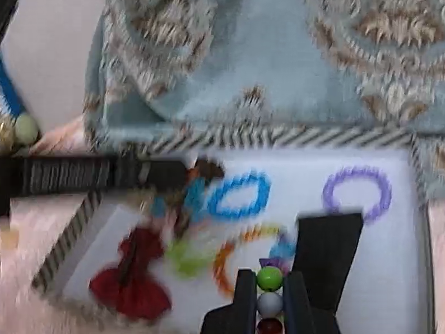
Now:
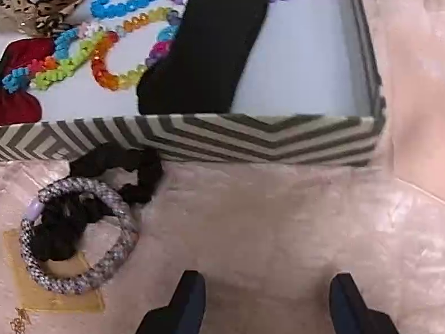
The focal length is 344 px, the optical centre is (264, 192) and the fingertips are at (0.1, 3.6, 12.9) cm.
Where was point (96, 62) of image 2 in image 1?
[217, 268]
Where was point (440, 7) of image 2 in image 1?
out of view
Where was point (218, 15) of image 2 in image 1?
[323, 257]
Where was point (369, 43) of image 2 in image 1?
[432, 289]
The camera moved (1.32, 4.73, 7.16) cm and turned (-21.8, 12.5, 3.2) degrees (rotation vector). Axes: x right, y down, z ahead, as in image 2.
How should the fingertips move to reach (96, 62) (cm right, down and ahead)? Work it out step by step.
Same point in image 1: (217, 268)
Lens distortion: too large to triangulate
Estimated depth ≈ 19.4 cm
Right of the camera ≈ -11.0 cm
Down from the camera ≈ -8.5 cm
From the fingertips = (right, down, depth) − fingertips = (-11.0, -8.5, 19.4) − (0.1, 3.6, 12.9) = (-11.1, -12.1, 6.5) cm
Between the fingers? no
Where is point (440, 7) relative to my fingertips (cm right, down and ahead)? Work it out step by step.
Same point in image 1: out of view, so can't triangulate
Estimated depth ≈ 21.4 cm
Right of the camera ≈ 13.8 cm
Down from the camera ≈ -14.5 cm
From the fingertips = (right, down, depth) − fingertips = (13.8, -14.5, 21.4) − (0.1, 3.6, 12.9) = (13.7, -18.1, 8.5) cm
Between the fingers? no
